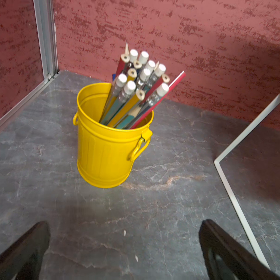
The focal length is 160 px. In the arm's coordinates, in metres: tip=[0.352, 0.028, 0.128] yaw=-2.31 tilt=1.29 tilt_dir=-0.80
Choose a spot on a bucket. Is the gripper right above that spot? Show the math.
Bucket: at (105, 155)
Going straight down, the gripper lands at: (101, 269)
Error right in the picture ≈ -0.014 m (as if seen from straight overhead; perspective puts the point's pixel right of the landing spot)
Error up in the picture ≈ 0.091 m
Picture right, in the arm's axes = (cos(yaw), sin(yaw)) = (cos(-2.31), sin(-2.31)) = (-0.674, -0.739)
Picture up, in the arm's axes = (-sin(yaw), cos(yaw)) = (0.739, -0.674)
Move = error right × picture right + error up × picture up = -0.014 × (-0.674, -0.739) + 0.091 × (0.739, -0.674) = (0.077, -0.051) m
Target = tip + move = (0.352, 0.028) + (0.077, -0.051) = (0.429, -0.023) m
Distance to move = √(0.077² + (-0.051)²) = 0.092 m
Lined up (within 0.02 m)? 0.092 ≥ 0.02, so no
